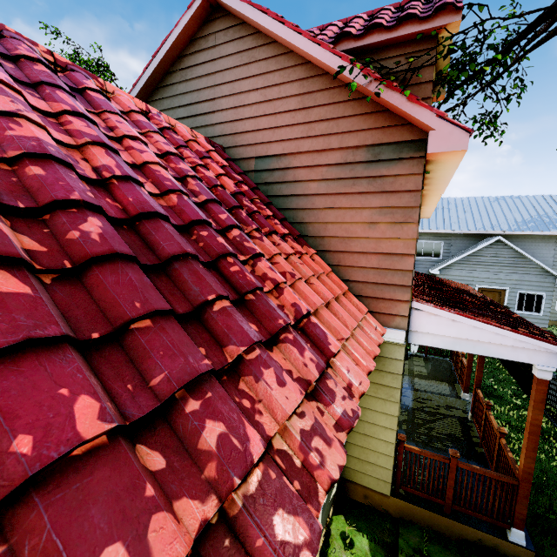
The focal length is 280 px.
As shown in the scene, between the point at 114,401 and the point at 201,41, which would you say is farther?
the point at 201,41

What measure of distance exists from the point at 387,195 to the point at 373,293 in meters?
1.63

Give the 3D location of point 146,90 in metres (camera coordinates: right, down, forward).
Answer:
(-3.02, -4.29, 6.37)

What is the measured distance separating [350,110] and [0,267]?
503 cm

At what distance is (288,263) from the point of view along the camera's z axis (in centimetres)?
383

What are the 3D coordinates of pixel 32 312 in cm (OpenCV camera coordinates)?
(-96, 13, 108)

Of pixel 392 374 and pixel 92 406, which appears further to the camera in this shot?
pixel 392 374

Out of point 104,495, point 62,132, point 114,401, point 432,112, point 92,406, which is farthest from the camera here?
point 432,112

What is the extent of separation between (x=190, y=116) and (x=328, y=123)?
10.4 ft

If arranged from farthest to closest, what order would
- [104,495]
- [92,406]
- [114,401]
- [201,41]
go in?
[201,41], [114,401], [92,406], [104,495]

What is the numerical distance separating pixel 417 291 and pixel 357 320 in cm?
240

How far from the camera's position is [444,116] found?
387cm

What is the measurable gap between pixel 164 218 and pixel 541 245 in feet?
82.7

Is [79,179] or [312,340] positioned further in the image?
[312,340]

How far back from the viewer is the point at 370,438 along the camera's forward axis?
4988 millimetres

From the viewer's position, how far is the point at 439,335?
14.5 ft

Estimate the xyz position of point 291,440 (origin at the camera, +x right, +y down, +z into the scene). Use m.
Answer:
(0.07, 0.95, 1.63)

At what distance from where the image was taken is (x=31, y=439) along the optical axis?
2.75ft

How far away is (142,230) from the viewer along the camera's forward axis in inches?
79.7

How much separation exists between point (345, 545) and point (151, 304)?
523 centimetres

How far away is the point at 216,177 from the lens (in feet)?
13.9

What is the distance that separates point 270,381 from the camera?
176 cm

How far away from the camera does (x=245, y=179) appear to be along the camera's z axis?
5.21m
